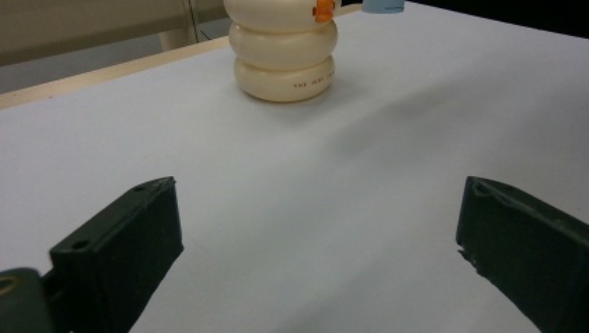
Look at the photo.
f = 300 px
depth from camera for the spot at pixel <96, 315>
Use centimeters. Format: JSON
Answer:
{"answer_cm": 6.1}
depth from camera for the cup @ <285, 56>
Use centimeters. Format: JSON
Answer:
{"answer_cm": 25.9}
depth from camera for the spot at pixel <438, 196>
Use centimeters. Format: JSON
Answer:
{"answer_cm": 20.6}
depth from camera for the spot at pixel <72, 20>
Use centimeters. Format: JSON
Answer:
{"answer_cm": 124.9}
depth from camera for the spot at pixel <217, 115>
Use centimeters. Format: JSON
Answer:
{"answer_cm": 28.2}
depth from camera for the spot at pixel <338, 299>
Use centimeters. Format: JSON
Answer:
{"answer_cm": 15.4}
